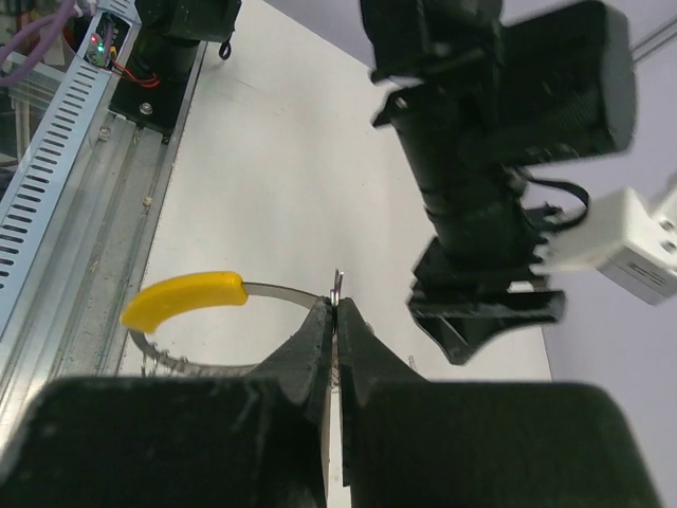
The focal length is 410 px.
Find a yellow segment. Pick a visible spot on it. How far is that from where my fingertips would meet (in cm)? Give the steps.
Where the fingertips would meet: pixel (336, 305), depth ~ 14.9 cm
Yellow segment: pixel (184, 293), depth ~ 15.1 cm
Forward = object depth - fingertip depth = 15.1 - 14.9 = 0.2 cm
Right of the fingertips ~ -5.6 cm
Down from the fingertips ~ -0.4 cm
Straight-line distance = sqrt(forward**2 + right**2 + down**2) = sqrt(0.2**2 + (-5.6)**2 + (-0.4)**2) = 5.6 cm
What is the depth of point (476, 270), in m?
0.259
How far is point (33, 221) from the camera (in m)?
0.371
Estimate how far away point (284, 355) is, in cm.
9.1
